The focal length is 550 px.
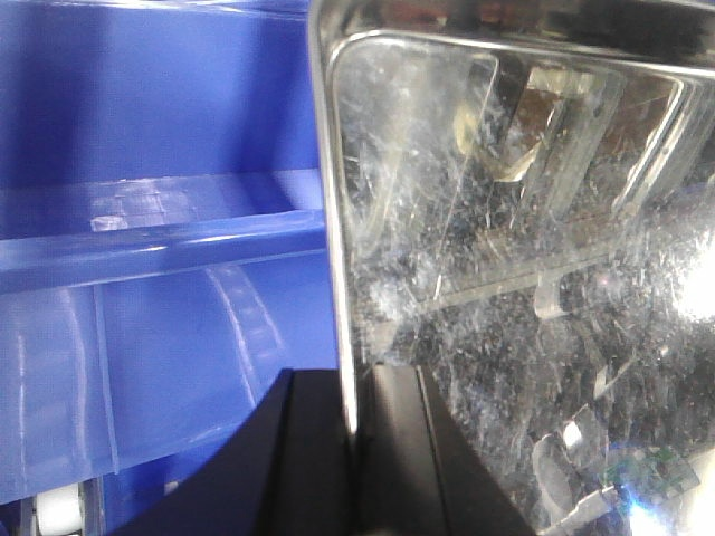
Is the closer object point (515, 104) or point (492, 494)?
point (492, 494)

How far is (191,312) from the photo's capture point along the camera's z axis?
302mm

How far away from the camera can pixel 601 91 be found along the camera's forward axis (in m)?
0.218

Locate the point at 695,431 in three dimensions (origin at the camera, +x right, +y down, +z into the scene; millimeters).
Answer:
(137, 74, 217)

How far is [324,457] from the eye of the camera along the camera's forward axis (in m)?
0.086

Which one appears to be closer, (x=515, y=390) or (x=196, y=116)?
(x=515, y=390)

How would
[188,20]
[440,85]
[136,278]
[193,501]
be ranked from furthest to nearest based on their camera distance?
[188,20], [136,278], [440,85], [193,501]

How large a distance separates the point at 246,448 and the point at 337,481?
15 mm

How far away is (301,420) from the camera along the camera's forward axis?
0.094 metres

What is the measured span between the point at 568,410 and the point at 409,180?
9.6cm

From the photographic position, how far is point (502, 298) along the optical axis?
17.5 centimetres

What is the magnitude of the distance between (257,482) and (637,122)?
0.699 feet

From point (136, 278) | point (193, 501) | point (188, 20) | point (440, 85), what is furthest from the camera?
point (188, 20)

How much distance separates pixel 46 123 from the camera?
0.464 m

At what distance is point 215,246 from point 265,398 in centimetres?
18.2

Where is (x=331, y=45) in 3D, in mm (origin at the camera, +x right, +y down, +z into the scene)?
(-4, -59, 164)

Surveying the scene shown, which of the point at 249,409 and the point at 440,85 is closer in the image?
the point at 440,85

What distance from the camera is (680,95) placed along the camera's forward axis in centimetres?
22.5

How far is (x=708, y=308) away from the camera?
0.738ft

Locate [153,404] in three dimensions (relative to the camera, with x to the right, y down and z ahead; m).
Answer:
(-0.104, 0.088, 0.303)

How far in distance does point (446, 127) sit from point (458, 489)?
0.124 m

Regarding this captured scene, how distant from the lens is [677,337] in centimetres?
21.7

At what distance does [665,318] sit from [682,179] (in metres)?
0.058
